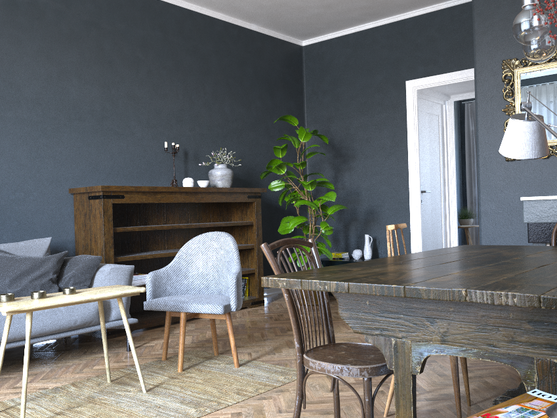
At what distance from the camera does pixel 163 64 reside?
543 cm

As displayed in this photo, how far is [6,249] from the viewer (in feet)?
12.8

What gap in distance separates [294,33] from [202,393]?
4.88 meters

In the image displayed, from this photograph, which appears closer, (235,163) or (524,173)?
(524,173)

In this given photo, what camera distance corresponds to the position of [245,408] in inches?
108

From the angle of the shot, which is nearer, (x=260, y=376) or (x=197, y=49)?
(x=260, y=376)

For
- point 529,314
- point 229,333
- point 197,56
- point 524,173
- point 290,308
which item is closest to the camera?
point 529,314

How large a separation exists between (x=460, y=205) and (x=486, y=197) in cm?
639

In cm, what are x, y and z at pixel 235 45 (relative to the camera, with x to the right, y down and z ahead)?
(-46, -174, 621)

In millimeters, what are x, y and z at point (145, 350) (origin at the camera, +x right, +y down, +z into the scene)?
(-923, 977, 3991)

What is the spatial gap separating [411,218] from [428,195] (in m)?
0.49

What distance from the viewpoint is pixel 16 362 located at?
3.73 metres

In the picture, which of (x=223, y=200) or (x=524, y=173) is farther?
(x=223, y=200)

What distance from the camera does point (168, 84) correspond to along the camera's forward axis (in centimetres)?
547

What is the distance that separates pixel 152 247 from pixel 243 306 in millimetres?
1045

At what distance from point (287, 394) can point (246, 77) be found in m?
4.16

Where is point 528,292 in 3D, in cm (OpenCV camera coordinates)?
(56, 19, 132)

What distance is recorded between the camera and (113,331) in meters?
4.41

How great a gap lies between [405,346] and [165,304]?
2.08m

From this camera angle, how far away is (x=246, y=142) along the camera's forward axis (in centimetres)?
629

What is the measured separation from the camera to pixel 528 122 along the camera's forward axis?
1.42 metres

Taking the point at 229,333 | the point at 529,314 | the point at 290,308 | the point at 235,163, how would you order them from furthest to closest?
the point at 235,163
the point at 229,333
the point at 290,308
the point at 529,314

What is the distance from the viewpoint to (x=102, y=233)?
14.4 ft
